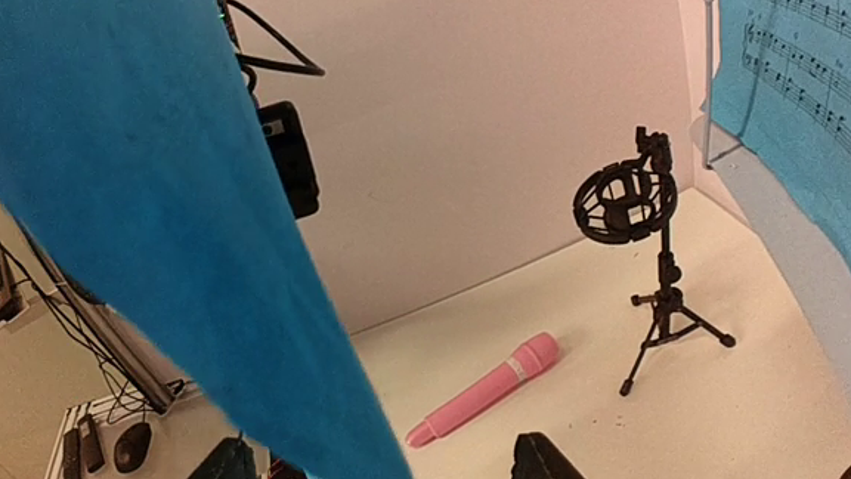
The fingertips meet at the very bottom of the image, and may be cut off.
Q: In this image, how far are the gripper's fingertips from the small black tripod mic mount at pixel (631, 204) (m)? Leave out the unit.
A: 0.380
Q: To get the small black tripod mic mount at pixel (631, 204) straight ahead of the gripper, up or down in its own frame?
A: down
